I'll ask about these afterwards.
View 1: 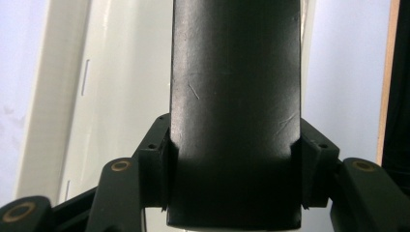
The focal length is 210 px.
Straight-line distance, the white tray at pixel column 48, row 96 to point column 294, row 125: 0.20 m.
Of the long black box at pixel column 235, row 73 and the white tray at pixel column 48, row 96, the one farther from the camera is the white tray.
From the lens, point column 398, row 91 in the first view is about 0.16 m away.
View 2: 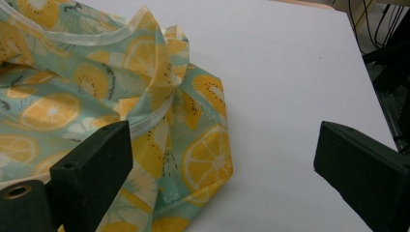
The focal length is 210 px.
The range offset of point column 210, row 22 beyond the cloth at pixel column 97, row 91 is 0.14 m.
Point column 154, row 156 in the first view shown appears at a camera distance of 0.07 m.
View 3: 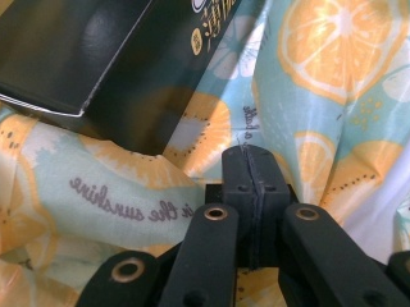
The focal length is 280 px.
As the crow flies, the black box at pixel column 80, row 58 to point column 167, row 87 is 0.04 m.
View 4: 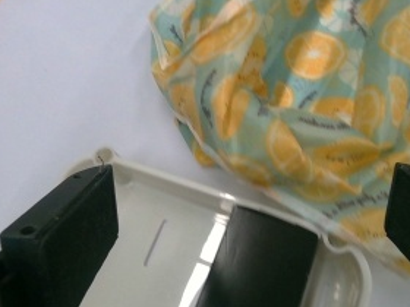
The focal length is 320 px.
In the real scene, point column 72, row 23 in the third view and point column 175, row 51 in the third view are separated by 0.04 m, point to point.
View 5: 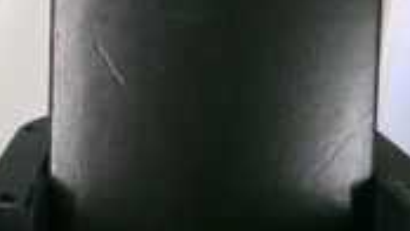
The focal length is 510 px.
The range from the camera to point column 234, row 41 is 0.08 m.
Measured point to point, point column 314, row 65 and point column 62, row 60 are 0.04 m apart.
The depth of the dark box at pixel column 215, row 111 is 0.08 m.
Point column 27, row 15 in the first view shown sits 0.22 m from the camera.
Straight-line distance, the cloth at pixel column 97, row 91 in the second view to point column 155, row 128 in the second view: 0.10 m.
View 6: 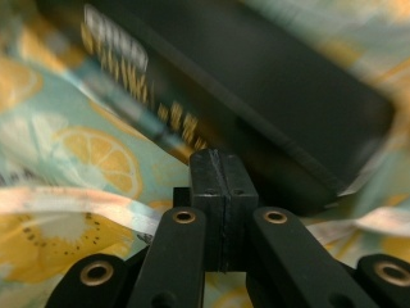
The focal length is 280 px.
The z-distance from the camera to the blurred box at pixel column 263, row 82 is 0.10 m.
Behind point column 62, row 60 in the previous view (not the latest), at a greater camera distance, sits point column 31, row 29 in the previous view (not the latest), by 0.18 m.
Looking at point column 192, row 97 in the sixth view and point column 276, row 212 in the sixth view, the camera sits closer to point column 276, row 212 in the sixth view.
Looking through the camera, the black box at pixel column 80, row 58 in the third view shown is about 0.08 m away.
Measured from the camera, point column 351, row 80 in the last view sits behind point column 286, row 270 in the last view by 0.06 m.
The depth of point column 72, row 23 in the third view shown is 0.09 m.
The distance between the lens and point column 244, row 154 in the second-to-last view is 0.08 m.
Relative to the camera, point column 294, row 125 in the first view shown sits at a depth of 0.08 m.
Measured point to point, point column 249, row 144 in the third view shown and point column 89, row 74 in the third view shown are 0.06 m apart.
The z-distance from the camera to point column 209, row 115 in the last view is 0.11 m.
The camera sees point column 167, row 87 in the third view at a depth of 0.11 m.
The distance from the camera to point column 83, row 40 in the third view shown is 0.09 m.
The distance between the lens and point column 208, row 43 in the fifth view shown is 0.08 m.
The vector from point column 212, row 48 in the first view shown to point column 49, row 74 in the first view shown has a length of 0.16 m.
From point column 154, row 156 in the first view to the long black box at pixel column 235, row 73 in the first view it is 0.04 m.
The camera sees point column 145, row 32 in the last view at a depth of 0.11 m.
